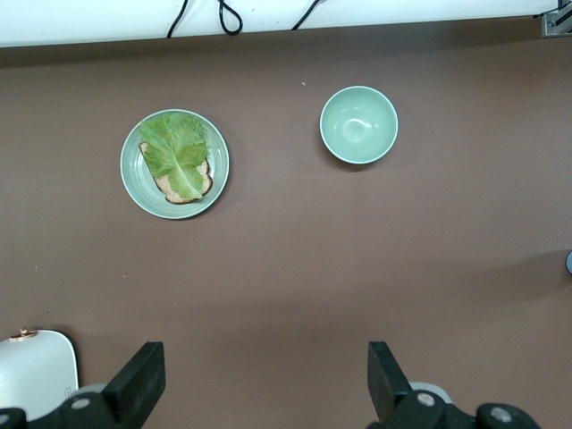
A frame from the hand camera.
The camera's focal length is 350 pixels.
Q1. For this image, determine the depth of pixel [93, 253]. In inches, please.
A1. Around 25.6 inches

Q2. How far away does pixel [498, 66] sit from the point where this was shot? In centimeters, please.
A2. Around 64.5 centimeters

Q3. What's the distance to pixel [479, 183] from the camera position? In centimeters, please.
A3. Around 64.4 centimeters

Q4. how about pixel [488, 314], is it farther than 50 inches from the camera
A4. No

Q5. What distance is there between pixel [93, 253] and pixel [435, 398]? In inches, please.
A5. Around 27.0 inches

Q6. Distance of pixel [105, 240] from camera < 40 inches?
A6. Yes

